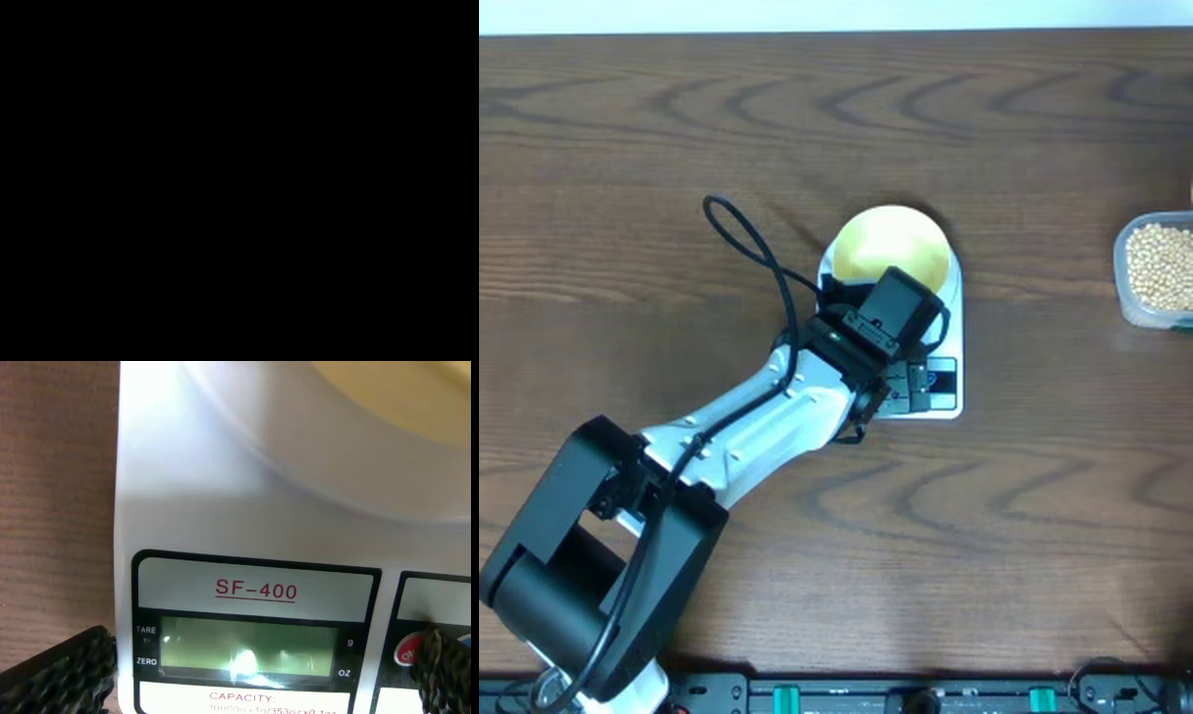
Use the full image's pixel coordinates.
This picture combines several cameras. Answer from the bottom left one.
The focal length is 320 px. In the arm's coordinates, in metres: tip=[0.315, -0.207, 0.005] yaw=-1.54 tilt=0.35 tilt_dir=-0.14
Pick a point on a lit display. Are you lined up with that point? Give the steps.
Lit display: pixel (249, 649)
Going straight down, the gripper lands at: (266, 650)
Gap right in the image ≈ -0.005 m
Gap up in the image ≈ 0.001 m
Image right, in the arm's axes = (cos(yaw), sin(yaw)) = (cos(-1.54), sin(-1.54)) = (0.031, -1.000)
Image up, in the arm's axes = (-sin(yaw), cos(yaw)) = (1.000, 0.031)
Move = gap right × image right + gap up × image up = -0.005 × (0.031, -1.000) + 0.001 × (1.000, 0.031) = (0.001, 0.005) m
New position = tip + move = (0.315, -0.207) + (0.001, 0.005) = (0.316, -0.202) m
Length of the move = √(0.001² + 0.005²) = 0.005 m
Lined up (within 0.02 m)? 0.005 < 0.02, so yes
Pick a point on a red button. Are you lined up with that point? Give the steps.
Red button: pixel (407, 649)
Going straight down, the gripper lands at: (266, 650)
Gap right in the image ≈ 0.042 m
Gap up in the image ≈ 0.001 m
Image right, in the arm's axes = (cos(yaw), sin(yaw)) = (cos(-1.54), sin(-1.54)) = (0.031, -1.000)
Image up, in the arm's axes = (-sin(yaw), cos(yaw)) = (1.000, 0.031)
Move = gap right × image right + gap up × image up = 0.042 × (0.031, -1.000) + 0.001 × (1.000, 0.031) = (0.002, -0.042) m
New position = tip + move = (0.315, -0.207) + (0.002, -0.042) = (0.317, -0.249) m
Length of the move = √(0.002² + (-0.042)²) = 0.042 m
Lined up (within 0.02 m)? 0.042 ≥ 0.02, so no
